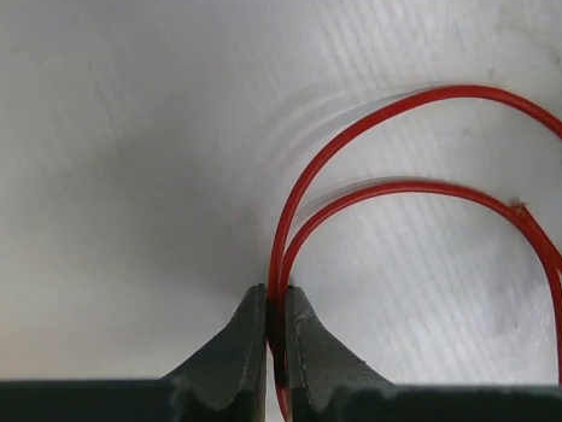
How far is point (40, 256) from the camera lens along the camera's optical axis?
0.469 feet

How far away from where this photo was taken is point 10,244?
0.463 ft

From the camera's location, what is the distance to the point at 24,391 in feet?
0.107

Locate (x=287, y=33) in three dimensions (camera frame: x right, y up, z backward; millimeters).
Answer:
(1, 44, -121)

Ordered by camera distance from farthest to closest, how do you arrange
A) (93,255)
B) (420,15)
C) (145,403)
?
1. (93,255)
2. (420,15)
3. (145,403)

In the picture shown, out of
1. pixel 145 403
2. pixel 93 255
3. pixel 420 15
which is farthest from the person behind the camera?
pixel 93 255

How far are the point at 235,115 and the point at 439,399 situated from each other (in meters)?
0.106

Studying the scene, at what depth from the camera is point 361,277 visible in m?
0.145

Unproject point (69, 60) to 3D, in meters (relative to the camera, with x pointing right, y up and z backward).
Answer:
(-0.054, 0.038, -0.123)

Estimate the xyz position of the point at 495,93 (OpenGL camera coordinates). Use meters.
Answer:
(0.056, 0.030, -0.125)

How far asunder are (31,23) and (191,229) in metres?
0.066

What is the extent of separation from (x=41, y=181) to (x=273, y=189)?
0.215 feet

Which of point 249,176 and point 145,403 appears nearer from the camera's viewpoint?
point 145,403

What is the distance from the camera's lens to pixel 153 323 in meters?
0.152

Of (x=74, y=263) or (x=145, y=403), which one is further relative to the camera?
(x=74, y=263)

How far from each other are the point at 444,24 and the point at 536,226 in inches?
2.50

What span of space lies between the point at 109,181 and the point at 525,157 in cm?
11.7

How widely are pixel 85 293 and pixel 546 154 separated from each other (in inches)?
5.63

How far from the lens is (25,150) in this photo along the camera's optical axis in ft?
0.430

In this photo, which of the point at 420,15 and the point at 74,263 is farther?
the point at 74,263

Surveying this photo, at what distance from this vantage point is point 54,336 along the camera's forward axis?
0.505 ft

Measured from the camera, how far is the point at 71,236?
0.140 meters

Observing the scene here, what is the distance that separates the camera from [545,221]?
13.9 centimetres
